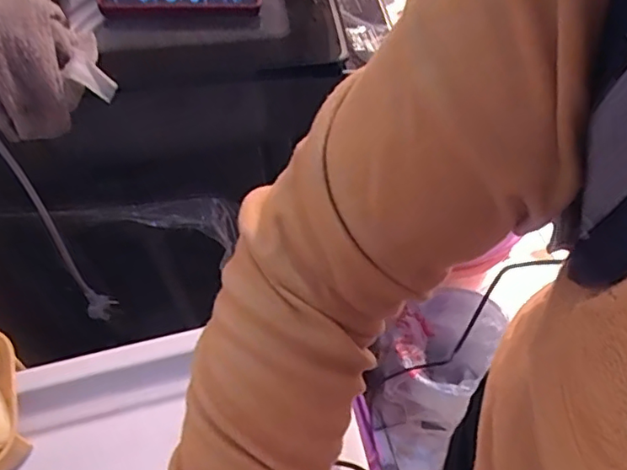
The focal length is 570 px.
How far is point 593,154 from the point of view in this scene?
0.611ft

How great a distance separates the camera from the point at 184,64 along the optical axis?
0.60 m

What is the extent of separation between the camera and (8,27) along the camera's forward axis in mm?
541

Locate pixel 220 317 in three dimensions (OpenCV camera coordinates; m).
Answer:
(-0.048, 0.043, 0.295)

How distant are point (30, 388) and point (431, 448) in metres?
0.96

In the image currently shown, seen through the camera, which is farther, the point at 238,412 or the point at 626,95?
the point at 238,412

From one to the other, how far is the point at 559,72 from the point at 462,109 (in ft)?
0.11

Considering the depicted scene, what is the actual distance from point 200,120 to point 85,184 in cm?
14.7

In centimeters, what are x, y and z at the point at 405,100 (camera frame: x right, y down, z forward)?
(3.4, -4.9, 21.6)

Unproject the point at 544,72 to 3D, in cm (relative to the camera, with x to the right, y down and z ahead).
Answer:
(7.1, -5.0, 17.9)

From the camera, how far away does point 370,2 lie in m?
0.73

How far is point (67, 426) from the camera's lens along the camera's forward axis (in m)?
0.57

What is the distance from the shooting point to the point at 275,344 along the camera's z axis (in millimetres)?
269

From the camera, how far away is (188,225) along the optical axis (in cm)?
69.3

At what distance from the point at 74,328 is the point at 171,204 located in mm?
248

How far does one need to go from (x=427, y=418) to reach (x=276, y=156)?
29.09 inches

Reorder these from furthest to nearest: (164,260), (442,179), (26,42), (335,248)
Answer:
(164,260) → (26,42) → (335,248) → (442,179)

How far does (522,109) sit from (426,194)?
0.05 meters

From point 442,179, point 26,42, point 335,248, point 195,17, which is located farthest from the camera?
point 195,17

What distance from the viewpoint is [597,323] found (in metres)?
0.19

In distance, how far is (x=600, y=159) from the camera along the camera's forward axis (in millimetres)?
185

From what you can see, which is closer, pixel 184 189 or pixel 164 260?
pixel 184 189

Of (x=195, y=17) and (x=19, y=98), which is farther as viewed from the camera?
(x=195, y=17)
